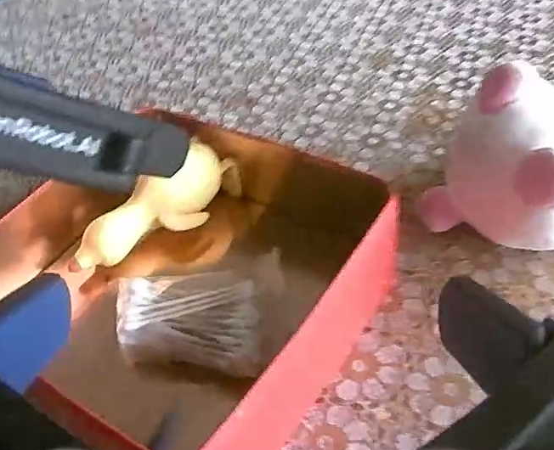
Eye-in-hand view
What's the range from the camera to the surface at [209, 227]? Measure in centimeters. Answer in JSON. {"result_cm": 40.4}
Can you tell how much farther the camera is from the surface at [336, 232] than from the plush seen at [526, 168]? Measure in centimeters. Answer in JSON. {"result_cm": 7.5}
